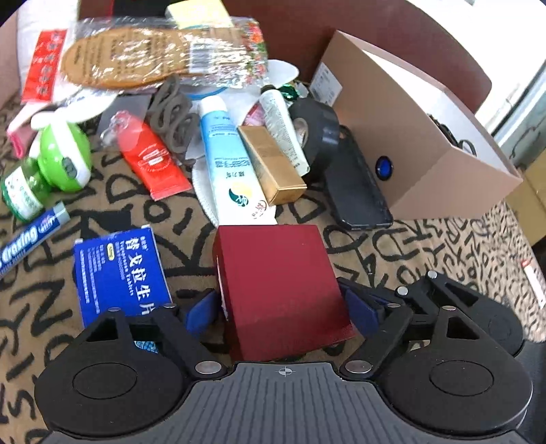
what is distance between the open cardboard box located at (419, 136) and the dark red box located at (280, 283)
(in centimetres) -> 18.5 centimetres.
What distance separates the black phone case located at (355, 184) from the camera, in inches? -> 9.7 inches.
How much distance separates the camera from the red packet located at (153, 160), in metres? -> 0.189 metres.
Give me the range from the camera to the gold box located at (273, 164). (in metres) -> 0.211 metres.
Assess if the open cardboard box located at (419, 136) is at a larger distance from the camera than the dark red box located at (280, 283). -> Yes.
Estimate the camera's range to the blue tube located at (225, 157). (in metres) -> 0.199 metres.
